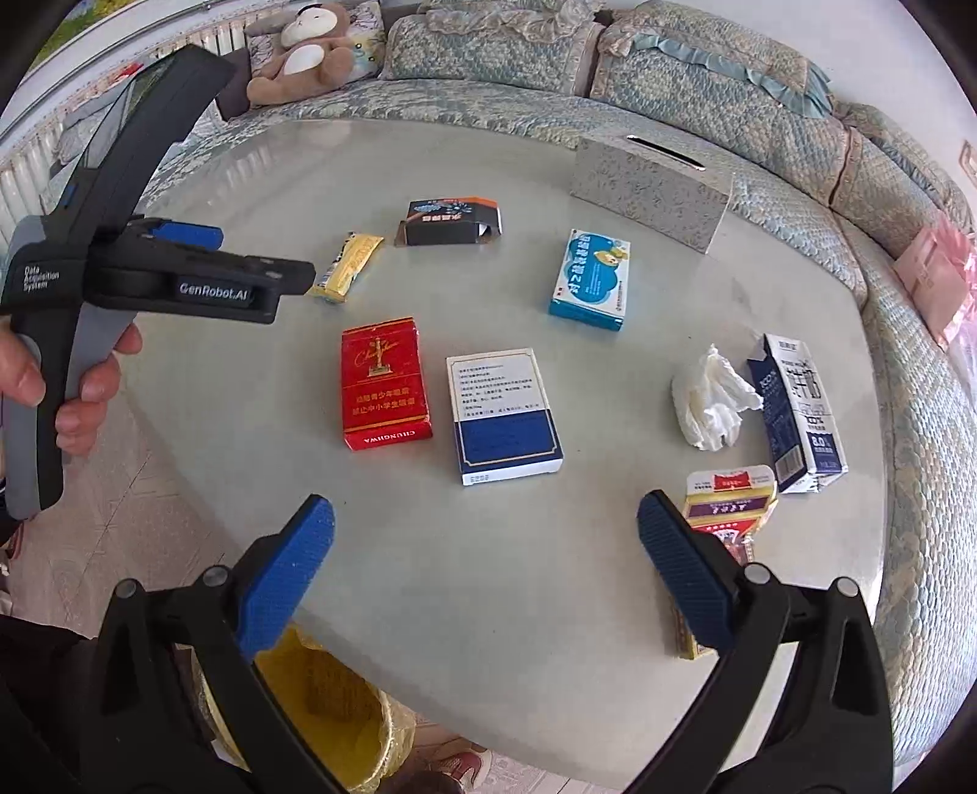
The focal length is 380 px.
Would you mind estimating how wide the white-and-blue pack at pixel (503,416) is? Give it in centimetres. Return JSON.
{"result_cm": 6.0}

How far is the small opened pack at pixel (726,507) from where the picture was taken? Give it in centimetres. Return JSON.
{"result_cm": 17.4}

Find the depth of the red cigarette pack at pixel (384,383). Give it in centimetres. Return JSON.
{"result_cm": 23.7}

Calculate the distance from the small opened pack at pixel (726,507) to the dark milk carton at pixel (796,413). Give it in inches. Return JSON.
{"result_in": 4.4}

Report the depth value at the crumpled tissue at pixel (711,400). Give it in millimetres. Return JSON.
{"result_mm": 220}

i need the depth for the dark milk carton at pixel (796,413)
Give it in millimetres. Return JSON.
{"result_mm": 209}

